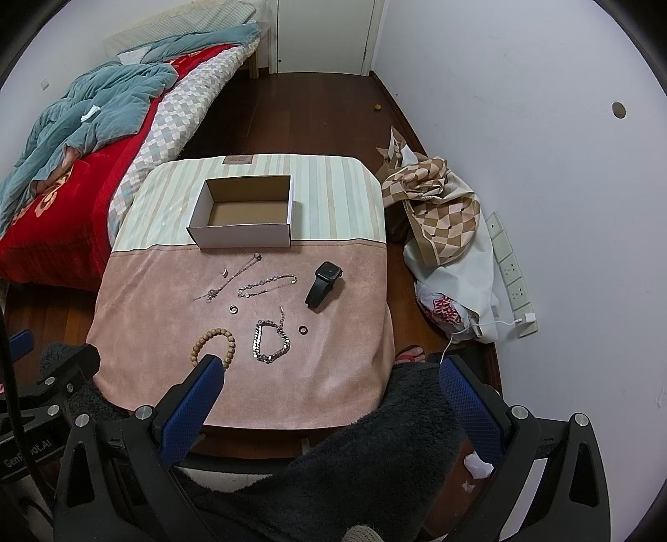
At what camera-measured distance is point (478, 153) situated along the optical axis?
2.613 ft

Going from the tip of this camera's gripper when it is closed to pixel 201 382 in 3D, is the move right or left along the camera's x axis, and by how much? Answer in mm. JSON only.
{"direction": "left", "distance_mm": 51}

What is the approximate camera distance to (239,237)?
422 millimetres

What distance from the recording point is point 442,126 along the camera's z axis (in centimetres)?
101.6

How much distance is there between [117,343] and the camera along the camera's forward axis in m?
0.346

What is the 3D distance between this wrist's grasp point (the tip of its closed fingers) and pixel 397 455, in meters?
0.216

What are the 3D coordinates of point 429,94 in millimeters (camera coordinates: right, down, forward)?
(534, -1031, 1048)

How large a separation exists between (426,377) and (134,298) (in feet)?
1.722

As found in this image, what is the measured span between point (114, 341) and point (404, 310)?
88.1 cm

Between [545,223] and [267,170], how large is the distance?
78.0 cm

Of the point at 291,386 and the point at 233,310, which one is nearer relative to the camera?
the point at 291,386

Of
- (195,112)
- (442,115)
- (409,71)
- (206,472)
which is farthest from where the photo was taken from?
(409,71)

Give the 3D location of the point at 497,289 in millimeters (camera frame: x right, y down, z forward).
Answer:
(592, 22, 776)

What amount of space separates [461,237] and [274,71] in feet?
7.496

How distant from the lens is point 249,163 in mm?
550

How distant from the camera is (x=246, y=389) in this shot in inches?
13.95

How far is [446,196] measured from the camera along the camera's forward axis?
2.602 feet

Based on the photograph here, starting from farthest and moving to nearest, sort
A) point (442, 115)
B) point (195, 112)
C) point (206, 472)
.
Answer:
point (442, 115)
point (195, 112)
point (206, 472)

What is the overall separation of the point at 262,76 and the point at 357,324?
245.7 centimetres

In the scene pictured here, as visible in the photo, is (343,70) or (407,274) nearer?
(407,274)

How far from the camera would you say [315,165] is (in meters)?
0.558

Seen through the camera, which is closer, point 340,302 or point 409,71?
point 340,302

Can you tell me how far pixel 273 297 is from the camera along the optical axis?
42.1 centimetres

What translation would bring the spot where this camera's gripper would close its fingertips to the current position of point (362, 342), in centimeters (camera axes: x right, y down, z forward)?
(4.9, 5.7, 27.3)

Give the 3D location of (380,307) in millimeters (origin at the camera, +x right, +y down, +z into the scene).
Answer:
(84, 41, 434)

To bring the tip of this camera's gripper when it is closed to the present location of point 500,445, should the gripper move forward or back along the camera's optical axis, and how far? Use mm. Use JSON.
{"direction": "back", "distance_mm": 75}

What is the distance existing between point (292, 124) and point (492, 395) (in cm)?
166.9
